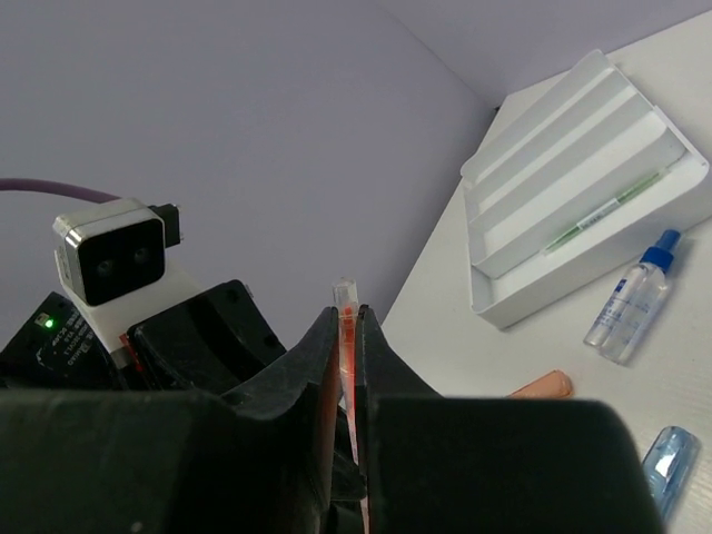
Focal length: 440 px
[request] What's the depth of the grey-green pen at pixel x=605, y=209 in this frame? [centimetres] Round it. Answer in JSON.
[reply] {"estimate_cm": 48}
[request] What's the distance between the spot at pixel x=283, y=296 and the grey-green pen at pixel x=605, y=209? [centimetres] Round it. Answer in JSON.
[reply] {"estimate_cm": 50}
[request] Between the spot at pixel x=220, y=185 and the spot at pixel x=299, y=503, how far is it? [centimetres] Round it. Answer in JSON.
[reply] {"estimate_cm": 68}
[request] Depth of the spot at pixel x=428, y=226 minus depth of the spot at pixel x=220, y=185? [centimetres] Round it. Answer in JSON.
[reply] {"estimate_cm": 16}
